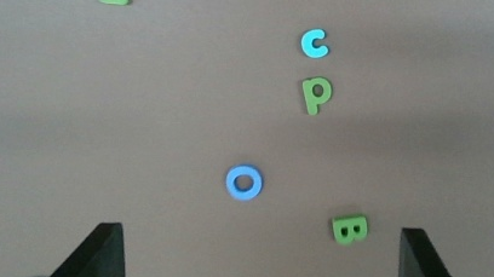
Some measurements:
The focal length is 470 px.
**Along the tool's pointing axis, how far past the tip is the green P-shaped letter at (x=316, y=88), in centimetres?**
27.1 centimetres

**In the image from the wrist camera, what shift lines the gripper up on the green P-shaped letter at (x=316, y=88), in centimetres?**
right by 3.2 centimetres and up by 2.4 centimetres

